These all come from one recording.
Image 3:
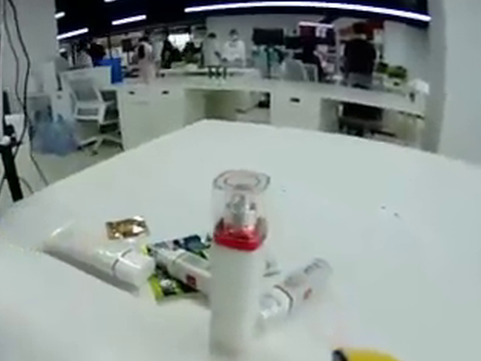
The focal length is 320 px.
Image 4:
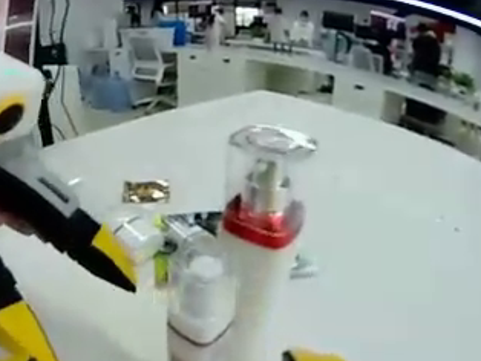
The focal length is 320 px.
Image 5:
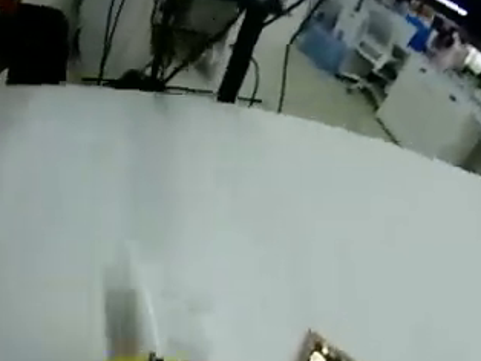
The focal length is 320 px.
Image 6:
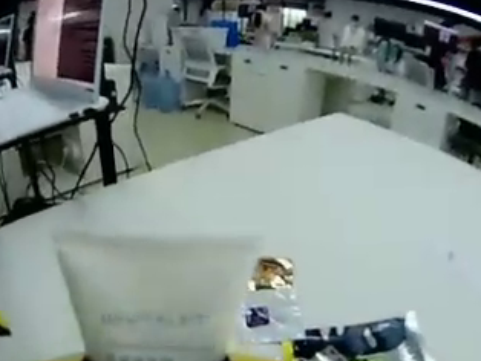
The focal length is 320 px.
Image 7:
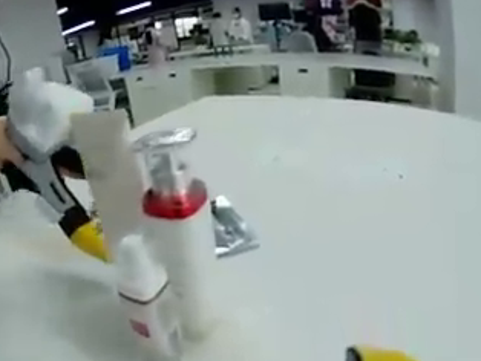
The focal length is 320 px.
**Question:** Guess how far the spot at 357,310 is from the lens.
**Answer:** That's 0.262 meters.

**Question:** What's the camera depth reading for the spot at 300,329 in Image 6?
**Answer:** Depth: 0.280 meters.

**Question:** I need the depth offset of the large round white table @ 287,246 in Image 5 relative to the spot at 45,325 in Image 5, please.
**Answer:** 0.124 meters farther.

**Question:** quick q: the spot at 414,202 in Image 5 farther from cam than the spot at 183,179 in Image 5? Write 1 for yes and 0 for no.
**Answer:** 1

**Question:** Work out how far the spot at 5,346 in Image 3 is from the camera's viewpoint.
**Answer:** It's 0.232 meters away.

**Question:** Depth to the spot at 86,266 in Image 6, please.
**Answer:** About 0.087 meters.

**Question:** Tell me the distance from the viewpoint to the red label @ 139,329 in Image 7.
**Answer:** The camera is 0.194 meters from the red label @ 139,329 in Image 7.

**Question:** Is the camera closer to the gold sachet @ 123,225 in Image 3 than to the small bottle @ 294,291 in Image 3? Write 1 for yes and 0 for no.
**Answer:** 0

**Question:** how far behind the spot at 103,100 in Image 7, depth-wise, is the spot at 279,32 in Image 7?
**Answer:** That's about 1.576 meters.

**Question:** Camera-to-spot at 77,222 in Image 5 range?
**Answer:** Depth: 0.195 meters.

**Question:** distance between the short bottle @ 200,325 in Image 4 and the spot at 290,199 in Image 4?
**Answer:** I'd say 0.074 meters.

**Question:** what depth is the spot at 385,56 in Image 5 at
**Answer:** I'd estimate 2.689 meters.

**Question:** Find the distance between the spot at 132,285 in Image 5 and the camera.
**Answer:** Somewhere near 0.181 meters.

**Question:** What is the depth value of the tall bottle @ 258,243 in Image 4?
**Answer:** Close to 0.153 meters.

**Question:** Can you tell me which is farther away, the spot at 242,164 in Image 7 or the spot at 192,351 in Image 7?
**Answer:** My answer is the spot at 242,164 in Image 7.

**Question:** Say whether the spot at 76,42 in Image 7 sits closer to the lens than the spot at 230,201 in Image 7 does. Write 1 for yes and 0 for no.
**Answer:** 0

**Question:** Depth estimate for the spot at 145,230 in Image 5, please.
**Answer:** Depth: 0.215 meters.

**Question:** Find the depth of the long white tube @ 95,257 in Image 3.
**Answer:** About 0.367 meters from the camera.

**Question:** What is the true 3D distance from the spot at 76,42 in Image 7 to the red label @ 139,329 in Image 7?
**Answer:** It comes to 5.783 meters.

